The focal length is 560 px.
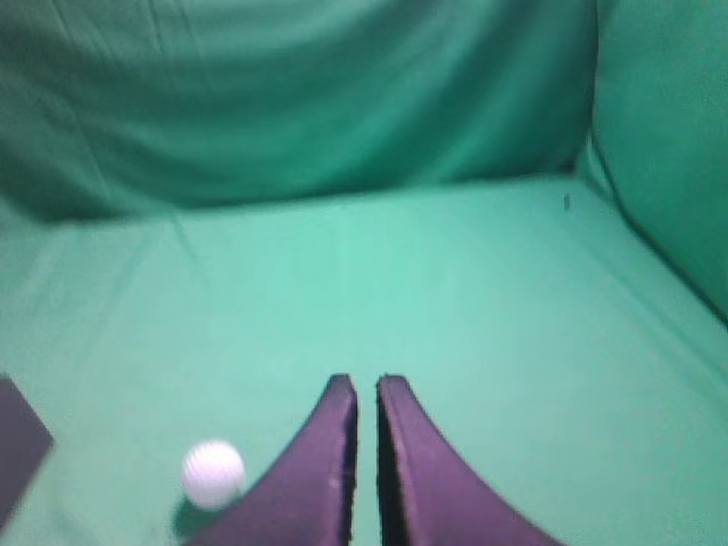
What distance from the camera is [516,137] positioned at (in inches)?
24.56

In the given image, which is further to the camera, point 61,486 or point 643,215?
point 643,215

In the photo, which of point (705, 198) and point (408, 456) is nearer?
point (408, 456)

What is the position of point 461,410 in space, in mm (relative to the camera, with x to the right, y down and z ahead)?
(69, 115, 406)

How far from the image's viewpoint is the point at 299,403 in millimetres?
430

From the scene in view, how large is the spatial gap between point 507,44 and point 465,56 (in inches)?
1.65

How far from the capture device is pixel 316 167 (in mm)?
647

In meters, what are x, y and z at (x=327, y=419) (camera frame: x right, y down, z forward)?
(-0.007, 0.028, 0.093)

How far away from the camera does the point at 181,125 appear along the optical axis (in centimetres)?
61.0

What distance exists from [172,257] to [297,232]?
139 mm

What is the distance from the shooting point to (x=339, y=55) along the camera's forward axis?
56.2 centimetres

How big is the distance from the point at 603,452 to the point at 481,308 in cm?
15.6

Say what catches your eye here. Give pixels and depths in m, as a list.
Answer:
- ball [213, 473]: 0.356 m

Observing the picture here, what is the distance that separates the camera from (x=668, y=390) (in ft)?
1.303

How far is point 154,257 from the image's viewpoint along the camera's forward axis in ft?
2.033

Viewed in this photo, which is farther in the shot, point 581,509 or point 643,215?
point 643,215

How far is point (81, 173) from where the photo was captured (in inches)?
25.55

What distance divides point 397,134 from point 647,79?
24.9 centimetres
